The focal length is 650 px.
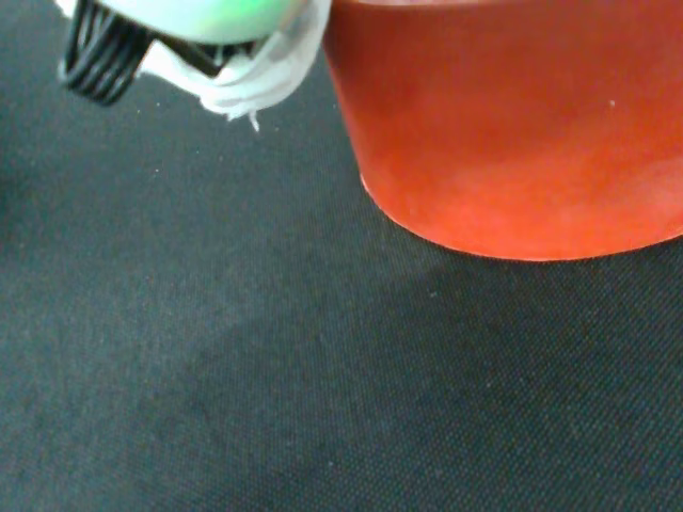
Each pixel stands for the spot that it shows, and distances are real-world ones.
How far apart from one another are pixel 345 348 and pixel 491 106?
51 millimetres

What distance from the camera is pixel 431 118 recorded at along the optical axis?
4.22 inches

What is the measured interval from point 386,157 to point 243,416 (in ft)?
0.18

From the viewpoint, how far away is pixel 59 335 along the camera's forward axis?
14.6 centimetres

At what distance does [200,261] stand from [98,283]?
0.03m

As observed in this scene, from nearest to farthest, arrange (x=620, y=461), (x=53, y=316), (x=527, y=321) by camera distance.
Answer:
(x=620, y=461), (x=527, y=321), (x=53, y=316)

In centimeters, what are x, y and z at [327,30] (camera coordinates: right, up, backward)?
(-0.3, 4.0, -11.5)

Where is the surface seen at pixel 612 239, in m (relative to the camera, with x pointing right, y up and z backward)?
(0.047, 0.003, -0.114)

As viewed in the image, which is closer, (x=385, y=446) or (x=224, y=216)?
(x=385, y=446)

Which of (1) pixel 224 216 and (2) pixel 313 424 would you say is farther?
(1) pixel 224 216

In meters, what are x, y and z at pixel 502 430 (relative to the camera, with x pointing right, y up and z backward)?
(0.025, -0.027, -0.103)

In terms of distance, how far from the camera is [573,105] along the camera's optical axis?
96 mm

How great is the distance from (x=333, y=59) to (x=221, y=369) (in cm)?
6.3

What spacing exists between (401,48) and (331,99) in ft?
0.28

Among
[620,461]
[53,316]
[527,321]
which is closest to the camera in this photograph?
[620,461]

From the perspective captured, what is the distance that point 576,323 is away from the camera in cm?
11.3

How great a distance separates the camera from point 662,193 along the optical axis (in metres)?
0.11

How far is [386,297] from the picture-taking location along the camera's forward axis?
0.13 m

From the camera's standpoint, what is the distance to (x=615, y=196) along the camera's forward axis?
0.11 meters

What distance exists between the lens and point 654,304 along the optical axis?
111 millimetres

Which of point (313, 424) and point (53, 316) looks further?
point (53, 316)

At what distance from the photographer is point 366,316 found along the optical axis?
126mm
